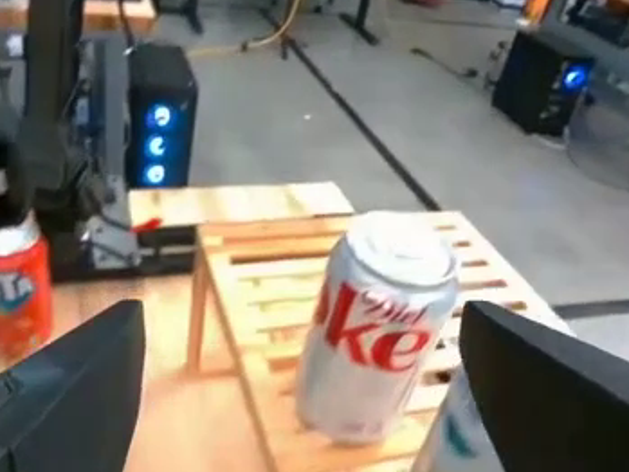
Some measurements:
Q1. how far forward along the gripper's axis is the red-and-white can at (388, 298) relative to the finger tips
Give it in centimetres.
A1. 14.1cm

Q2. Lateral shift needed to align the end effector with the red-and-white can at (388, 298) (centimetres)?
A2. 4.6cm right

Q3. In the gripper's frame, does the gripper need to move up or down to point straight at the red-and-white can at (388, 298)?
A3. down

